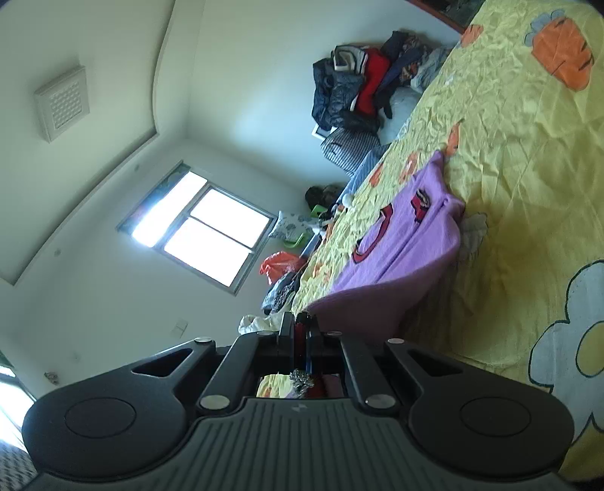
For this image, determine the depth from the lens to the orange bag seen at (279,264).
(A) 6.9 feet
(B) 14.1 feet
A
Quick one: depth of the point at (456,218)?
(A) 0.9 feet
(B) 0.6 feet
A
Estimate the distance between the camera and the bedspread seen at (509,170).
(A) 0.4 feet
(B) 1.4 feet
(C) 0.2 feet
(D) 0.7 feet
D
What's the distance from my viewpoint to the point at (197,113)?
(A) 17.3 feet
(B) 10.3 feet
B
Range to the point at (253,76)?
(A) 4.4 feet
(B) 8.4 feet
B
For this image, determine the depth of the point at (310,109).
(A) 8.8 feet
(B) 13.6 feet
A
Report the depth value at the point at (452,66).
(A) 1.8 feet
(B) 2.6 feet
A
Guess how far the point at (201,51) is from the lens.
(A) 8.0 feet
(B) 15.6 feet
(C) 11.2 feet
A
